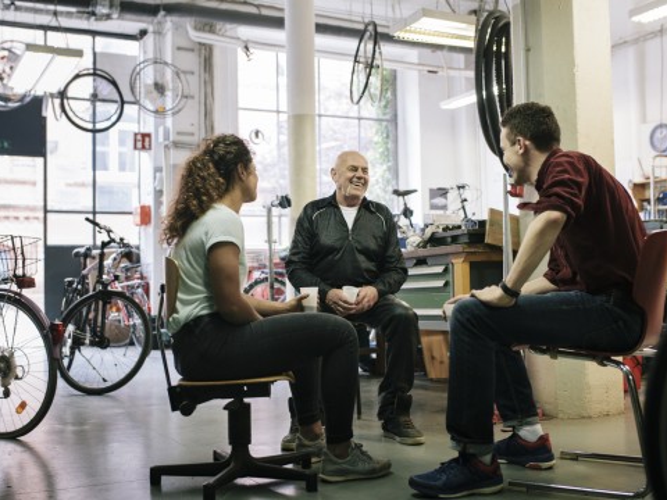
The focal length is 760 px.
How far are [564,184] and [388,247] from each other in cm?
146

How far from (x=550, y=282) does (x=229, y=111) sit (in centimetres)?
947

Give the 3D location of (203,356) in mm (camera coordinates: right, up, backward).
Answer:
(-376, -307, -2195)

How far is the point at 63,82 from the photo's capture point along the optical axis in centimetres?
939

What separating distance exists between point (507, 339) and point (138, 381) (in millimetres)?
3888

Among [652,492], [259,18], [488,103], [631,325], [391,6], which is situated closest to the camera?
[652,492]

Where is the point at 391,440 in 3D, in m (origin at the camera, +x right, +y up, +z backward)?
(0.24, -0.80, -3.17)

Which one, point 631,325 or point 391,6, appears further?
point 391,6

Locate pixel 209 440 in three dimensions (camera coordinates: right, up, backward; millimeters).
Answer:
(-528, -811, -3223)

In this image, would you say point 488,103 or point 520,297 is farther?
point 488,103

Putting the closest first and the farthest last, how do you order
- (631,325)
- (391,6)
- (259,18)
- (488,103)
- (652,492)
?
(652,492)
(631,325)
(488,103)
(259,18)
(391,6)

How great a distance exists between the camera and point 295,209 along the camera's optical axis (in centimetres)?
646

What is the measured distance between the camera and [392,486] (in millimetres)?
2405

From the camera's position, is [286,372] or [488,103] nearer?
[286,372]

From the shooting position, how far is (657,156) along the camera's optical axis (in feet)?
31.7

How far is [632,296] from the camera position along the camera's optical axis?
84.6 inches

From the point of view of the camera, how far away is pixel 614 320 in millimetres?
2148

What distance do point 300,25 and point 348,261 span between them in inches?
156

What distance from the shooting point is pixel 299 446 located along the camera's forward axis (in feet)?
8.70

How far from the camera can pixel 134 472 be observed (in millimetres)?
2674

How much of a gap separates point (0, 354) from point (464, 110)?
34.7 ft

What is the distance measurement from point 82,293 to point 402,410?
385cm

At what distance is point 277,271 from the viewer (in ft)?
25.2
